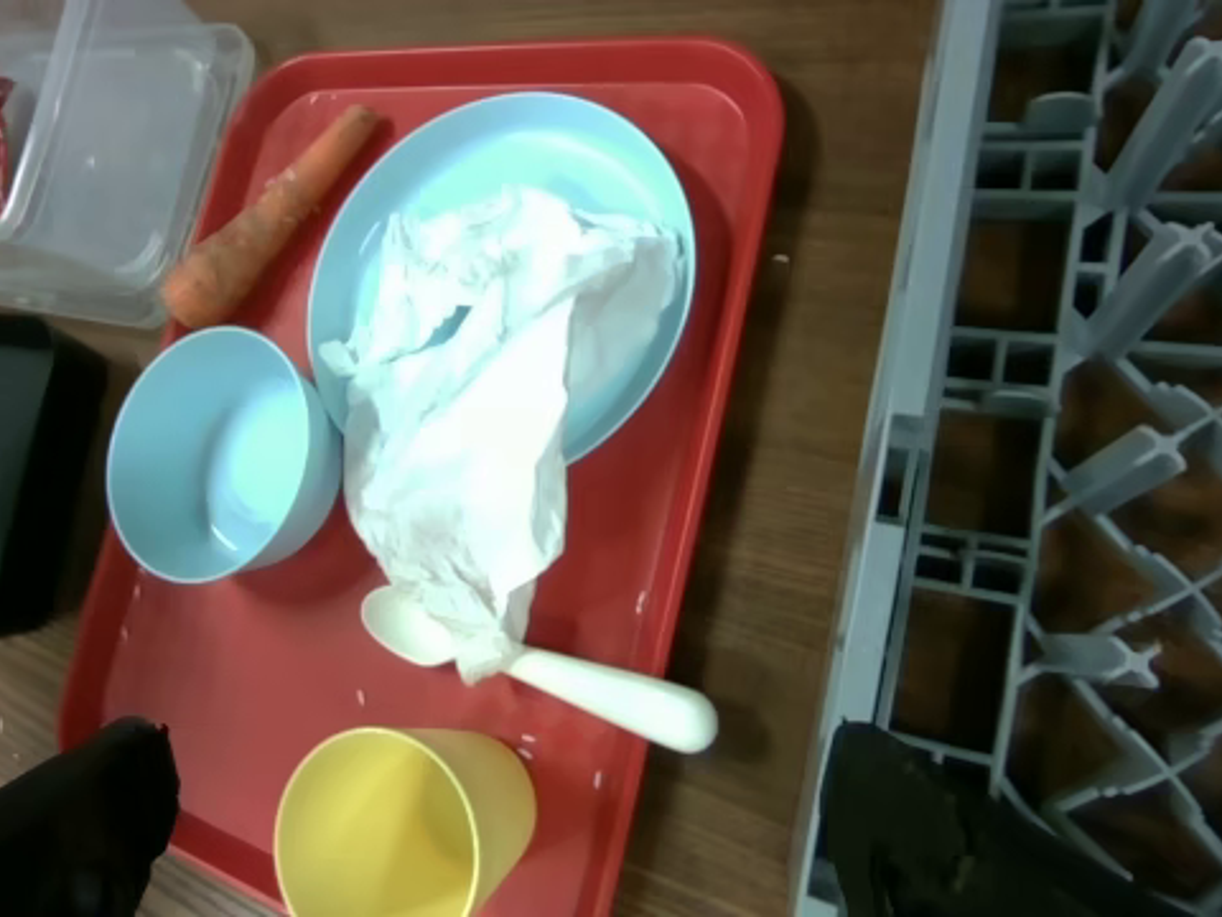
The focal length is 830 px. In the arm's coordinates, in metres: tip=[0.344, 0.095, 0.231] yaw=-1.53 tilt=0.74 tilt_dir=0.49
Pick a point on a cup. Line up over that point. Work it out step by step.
Cup: pixel (408, 801)
Going straight down, the gripper lands at: (728, 680)
Error right in the picture ≈ -0.124 m
Error up in the picture ≈ -0.049 m
Picture right, in the arm's axes = (cos(yaw), sin(yaw)) = (cos(-1.53), sin(-1.53)) = (0.041, -0.999)
Picture up, in the arm's axes = (-sin(yaw), cos(yaw)) = (0.999, 0.041)
Move = error right * picture right + error up * picture up = -0.124 * (0.041, -0.999) + (-0.049) * (0.999, 0.041) = (-0.054, 0.122) m
Target = tip + move = (0.344, 0.095) + (-0.054, 0.122) = (0.290, 0.217) m
Length of the move = sqrt((-0.054)^2 + 0.122^2) = 0.133 m
Lined up before moving (within 0.02 m)? 0.133 >= 0.02, so no
